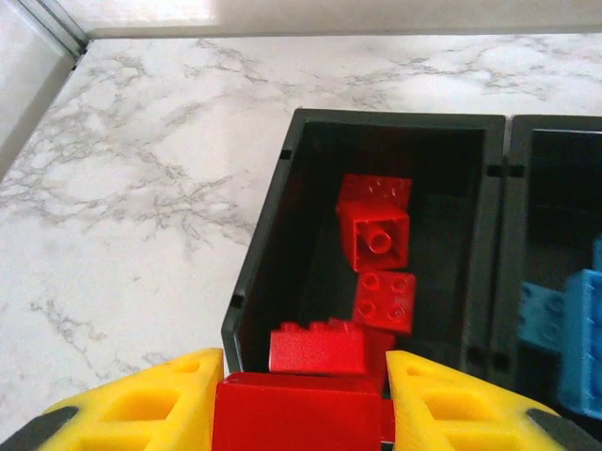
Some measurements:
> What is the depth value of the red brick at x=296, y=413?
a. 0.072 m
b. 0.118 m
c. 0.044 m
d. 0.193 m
a
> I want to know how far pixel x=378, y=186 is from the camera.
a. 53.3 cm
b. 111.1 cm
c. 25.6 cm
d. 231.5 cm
c
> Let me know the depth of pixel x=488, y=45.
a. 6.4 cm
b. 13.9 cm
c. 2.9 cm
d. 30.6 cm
d
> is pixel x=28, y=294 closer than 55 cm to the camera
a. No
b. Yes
b
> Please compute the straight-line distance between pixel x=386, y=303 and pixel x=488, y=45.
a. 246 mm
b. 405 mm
a
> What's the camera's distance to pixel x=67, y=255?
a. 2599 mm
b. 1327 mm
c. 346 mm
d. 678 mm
c
